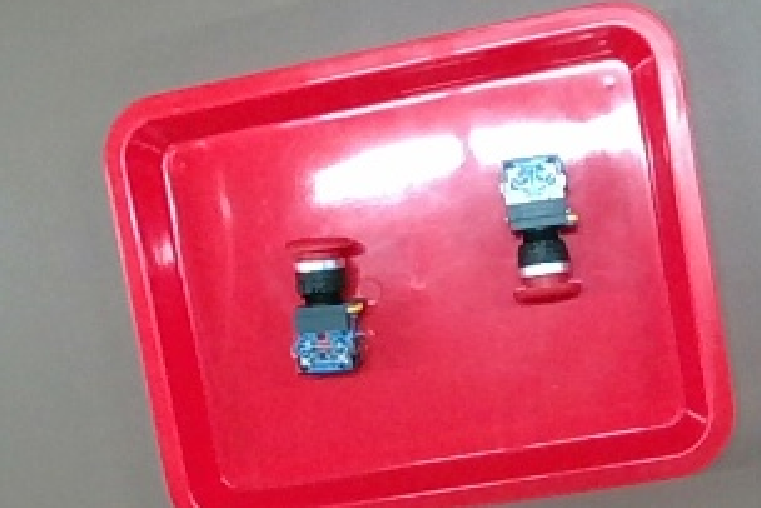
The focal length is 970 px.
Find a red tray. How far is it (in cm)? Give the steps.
Location: (481, 399)
Edges: (138, 323), (703, 229)
Size in the image = √((703 − 138)² + (323 − 229)²) = 573 px
Real size ≈ 32.8 cm
Distance = focal length × real size / size in the image = 970 × 32.8 / 573 = 55.5 cm
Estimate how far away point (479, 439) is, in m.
0.581
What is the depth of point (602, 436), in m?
0.572
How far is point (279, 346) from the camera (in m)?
0.589
